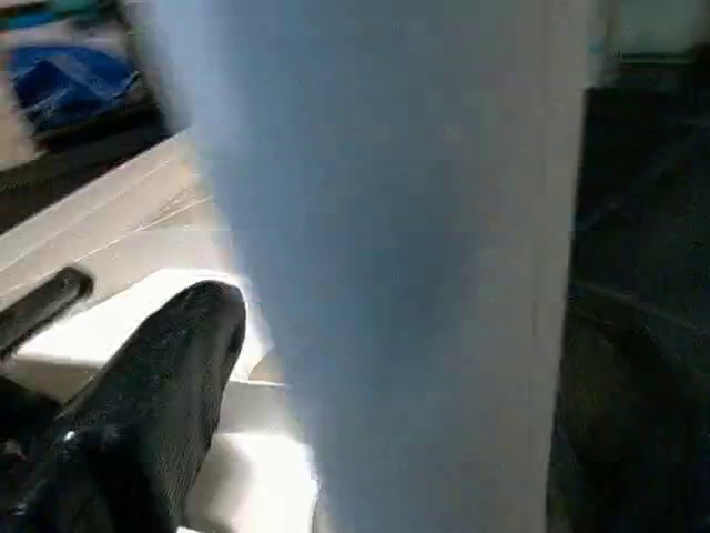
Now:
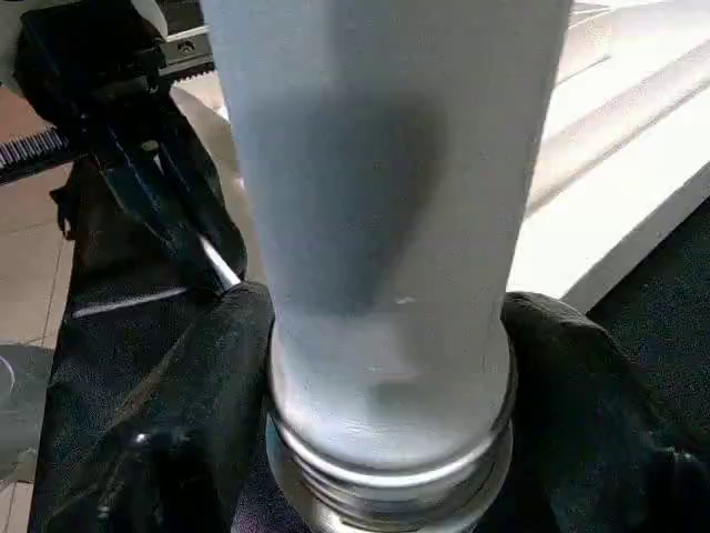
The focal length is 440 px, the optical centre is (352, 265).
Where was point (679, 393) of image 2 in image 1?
out of view
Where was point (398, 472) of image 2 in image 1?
out of view
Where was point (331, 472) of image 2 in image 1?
out of view
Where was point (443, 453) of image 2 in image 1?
out of view
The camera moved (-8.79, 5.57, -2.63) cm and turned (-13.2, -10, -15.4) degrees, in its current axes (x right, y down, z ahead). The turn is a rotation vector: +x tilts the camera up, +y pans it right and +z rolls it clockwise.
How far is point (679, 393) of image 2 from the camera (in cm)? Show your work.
Same point in image 1: out of view, so can't triangulate
Depth ≈ 16.5 cm
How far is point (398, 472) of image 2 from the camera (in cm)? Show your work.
Same point in image 1: out of view, so can't triangulate
Depth ≈ 7.6 cm
